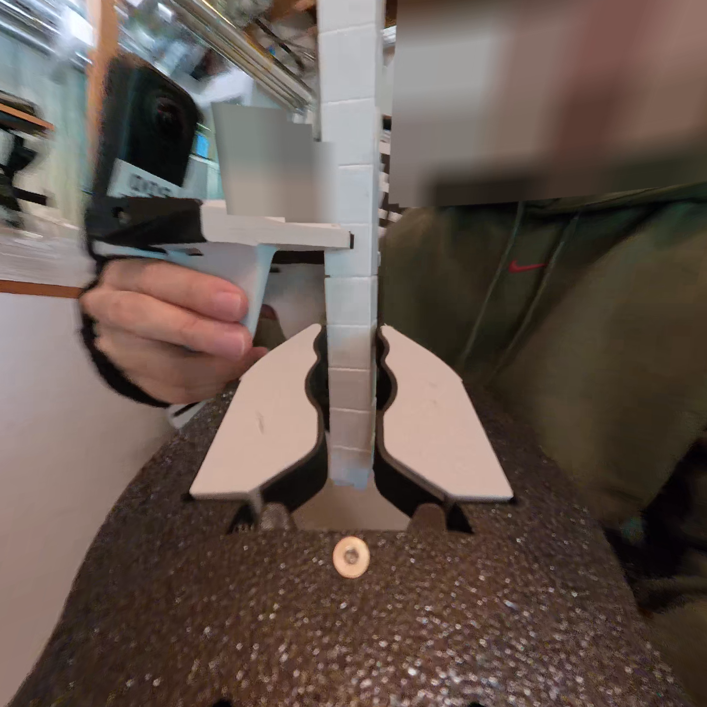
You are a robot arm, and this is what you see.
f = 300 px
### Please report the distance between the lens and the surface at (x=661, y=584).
~20.0 cm

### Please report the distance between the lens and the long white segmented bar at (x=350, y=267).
~11.7 cm

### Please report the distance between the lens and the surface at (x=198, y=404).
~18.2 cm

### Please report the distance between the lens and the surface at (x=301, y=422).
~7.9 cm

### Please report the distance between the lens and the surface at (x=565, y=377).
~26.6 cm

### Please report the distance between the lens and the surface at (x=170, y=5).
~243.4 cm

